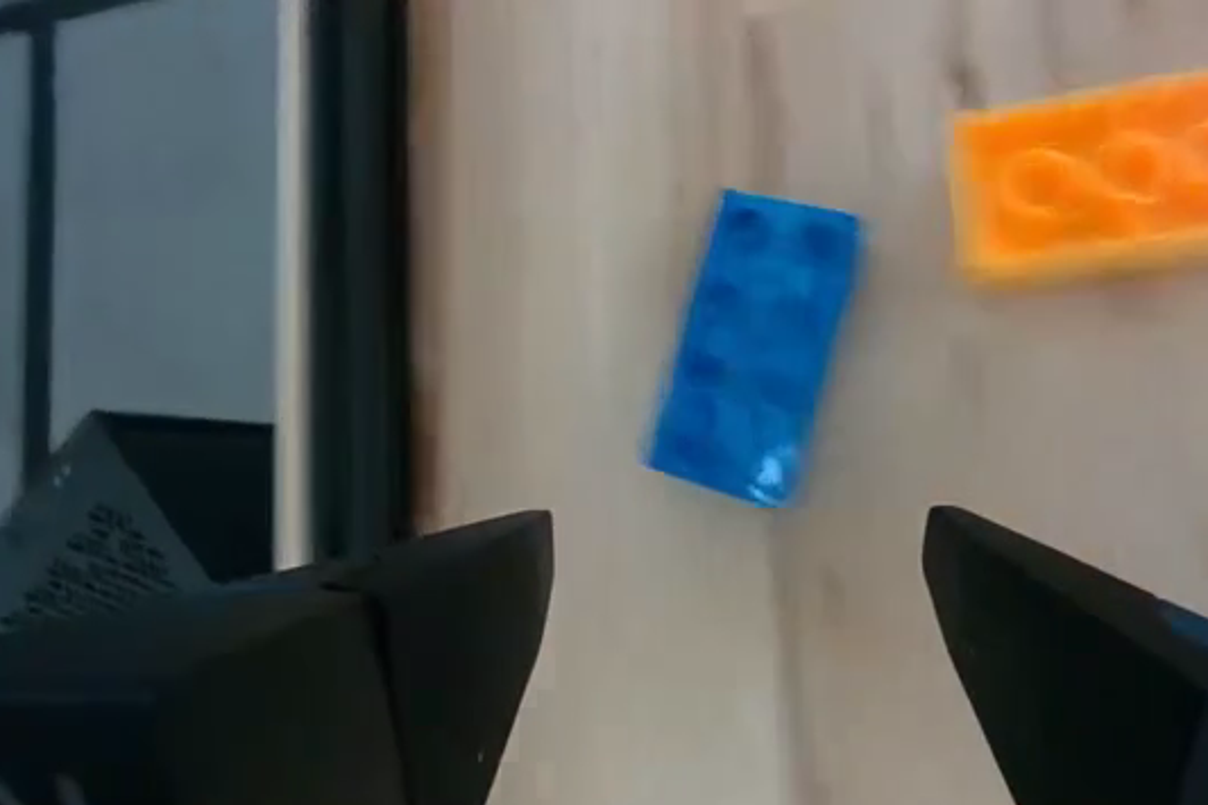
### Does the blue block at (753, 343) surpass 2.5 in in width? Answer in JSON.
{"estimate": false}

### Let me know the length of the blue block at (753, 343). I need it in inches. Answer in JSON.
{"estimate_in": 2}

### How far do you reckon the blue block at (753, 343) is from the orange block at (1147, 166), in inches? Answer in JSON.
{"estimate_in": 3}

